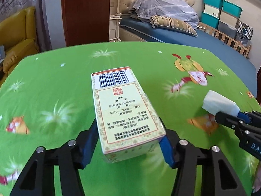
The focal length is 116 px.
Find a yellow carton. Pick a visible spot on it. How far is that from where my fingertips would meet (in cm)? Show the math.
Where the fingertips would meet: at (128, 122), depth ≈ 13.1 cm
Yellow carton: at (123, 111), depth ≈ 9.6 cm
Ahead = object depth - fingertip depth = 9.6 - 13.1 = -3.5 cm
Right of the fingertips ≈ -0.4 cm
Down from the fingertips ≈ -1.8 cm
Straight-line distance = √(ahead² + right² + down²) = √((-3.5)² + (-0.4)² + (-1.8)²) = 4.0 cm
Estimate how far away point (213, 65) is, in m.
0.30
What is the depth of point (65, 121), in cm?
14.4
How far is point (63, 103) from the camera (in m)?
0.17
